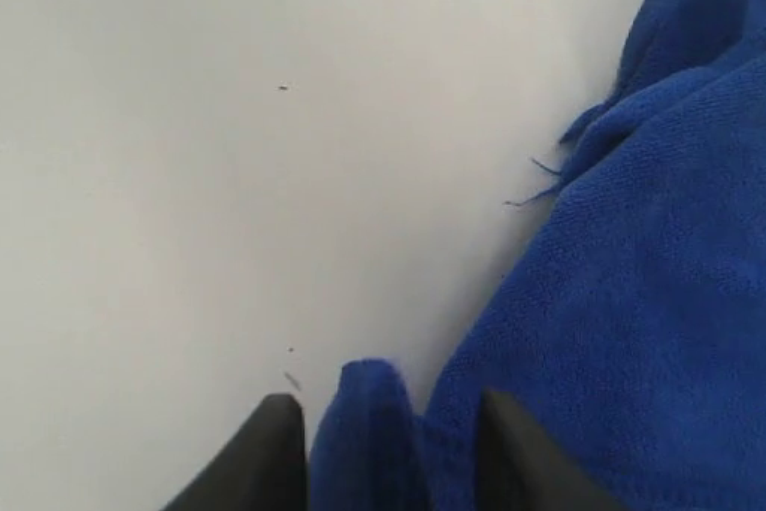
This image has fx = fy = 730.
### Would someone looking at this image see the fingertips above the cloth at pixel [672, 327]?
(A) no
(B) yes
A

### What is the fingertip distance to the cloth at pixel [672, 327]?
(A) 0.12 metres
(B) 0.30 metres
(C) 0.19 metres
A

